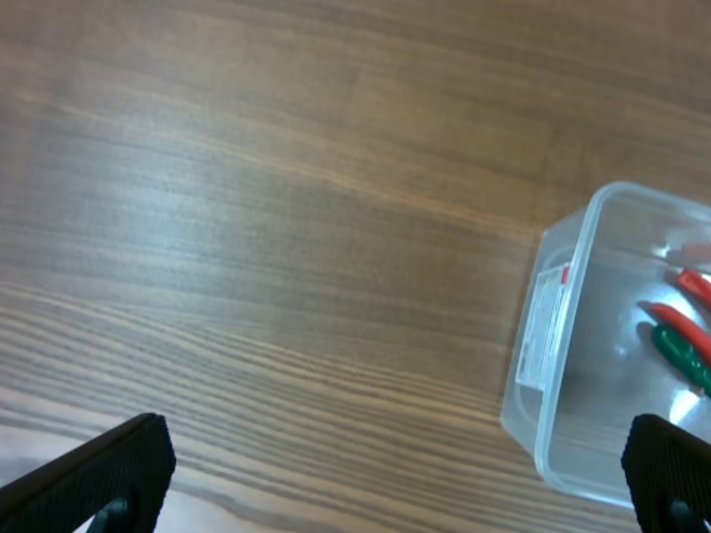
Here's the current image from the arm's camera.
**Which is farther out, point (342, 122) or point (668, 231)?
A. point (668, 231) B. point (342, 122)**
B

**how far point (668, 231) from point (298, 131)
A. 61.4 cm B. 27.8 cm C. 41.3 cm D. 91.2 cm**
B

**What's the straight distance from point (594, 282) over to point (252, 473)?
A. 56.8 cm B. 29.4 cm**
B

